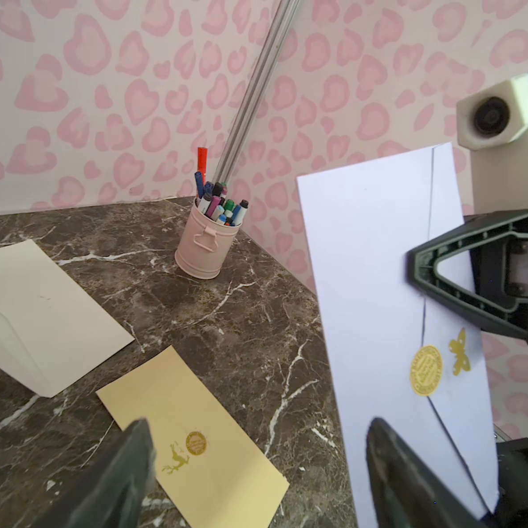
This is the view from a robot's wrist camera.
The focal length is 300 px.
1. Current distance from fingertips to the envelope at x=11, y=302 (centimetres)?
Estimated at 39.9cm.
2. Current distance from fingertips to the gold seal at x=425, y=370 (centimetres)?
Estimated at 10.8cm.
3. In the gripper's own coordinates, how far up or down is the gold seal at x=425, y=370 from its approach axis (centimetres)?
Shift 3.0cm down.
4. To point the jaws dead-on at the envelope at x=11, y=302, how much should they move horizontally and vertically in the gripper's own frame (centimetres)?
Move 29.8cm left and 11.2cm down.
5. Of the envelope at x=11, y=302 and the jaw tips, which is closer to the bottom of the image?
The jaw tips are nearer the bottom of the image than the envelope at x=11, y=302.
